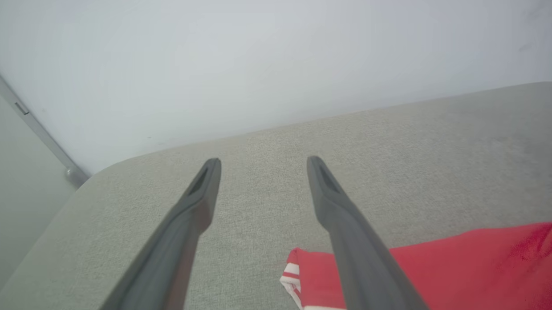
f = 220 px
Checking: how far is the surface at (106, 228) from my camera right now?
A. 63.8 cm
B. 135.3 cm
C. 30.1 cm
C

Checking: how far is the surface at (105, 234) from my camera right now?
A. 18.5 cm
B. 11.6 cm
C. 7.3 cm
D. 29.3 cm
D

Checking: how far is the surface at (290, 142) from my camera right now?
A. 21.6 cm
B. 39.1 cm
B

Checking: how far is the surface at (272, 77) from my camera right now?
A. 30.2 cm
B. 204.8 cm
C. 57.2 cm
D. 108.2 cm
C

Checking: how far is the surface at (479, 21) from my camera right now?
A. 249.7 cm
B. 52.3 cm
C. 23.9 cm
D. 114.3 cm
B

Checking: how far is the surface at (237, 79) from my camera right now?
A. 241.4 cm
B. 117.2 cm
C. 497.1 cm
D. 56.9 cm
D

